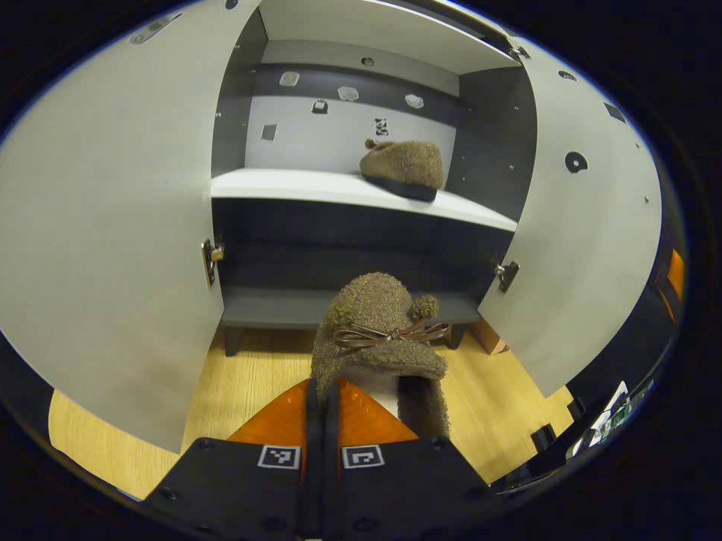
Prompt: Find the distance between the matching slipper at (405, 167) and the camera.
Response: 290 millimeters

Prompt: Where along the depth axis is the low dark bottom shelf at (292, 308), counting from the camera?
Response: 360 millimeters

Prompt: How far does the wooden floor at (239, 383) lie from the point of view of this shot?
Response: 307 millimeters

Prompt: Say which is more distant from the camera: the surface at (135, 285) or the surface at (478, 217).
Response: the surface at (478, 217)

